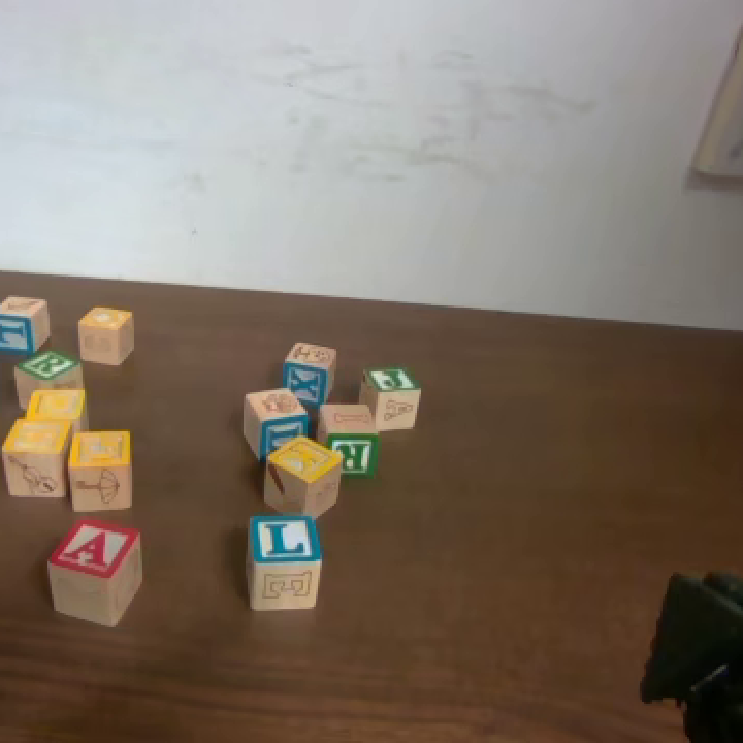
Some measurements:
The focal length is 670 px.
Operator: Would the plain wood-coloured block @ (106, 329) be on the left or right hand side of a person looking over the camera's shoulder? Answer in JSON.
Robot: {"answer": "left"}
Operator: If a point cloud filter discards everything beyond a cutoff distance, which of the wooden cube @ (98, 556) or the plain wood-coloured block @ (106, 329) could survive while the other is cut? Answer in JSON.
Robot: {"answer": "the wooden cube"}
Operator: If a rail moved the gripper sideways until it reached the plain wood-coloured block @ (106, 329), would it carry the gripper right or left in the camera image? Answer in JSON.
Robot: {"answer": "left"}
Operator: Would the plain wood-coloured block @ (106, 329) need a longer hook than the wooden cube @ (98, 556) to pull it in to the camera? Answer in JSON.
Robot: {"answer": "yes"}
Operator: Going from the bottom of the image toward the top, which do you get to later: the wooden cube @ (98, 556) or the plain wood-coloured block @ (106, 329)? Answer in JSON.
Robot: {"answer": "the plain wood-coloured block"}
